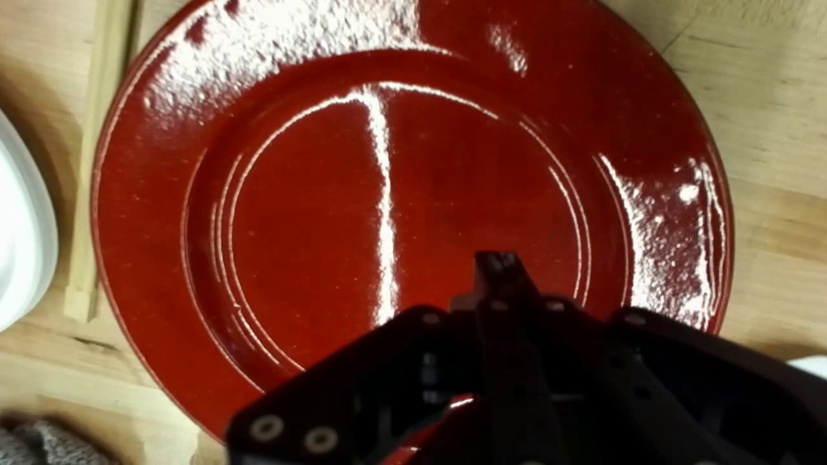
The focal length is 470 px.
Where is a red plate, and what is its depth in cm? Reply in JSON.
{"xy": [309, 214], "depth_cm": 20.8}
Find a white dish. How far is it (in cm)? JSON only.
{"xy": [29, 220], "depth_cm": 21.0}
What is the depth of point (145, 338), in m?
0.217
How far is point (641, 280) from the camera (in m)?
0.189
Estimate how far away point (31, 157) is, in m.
0.223
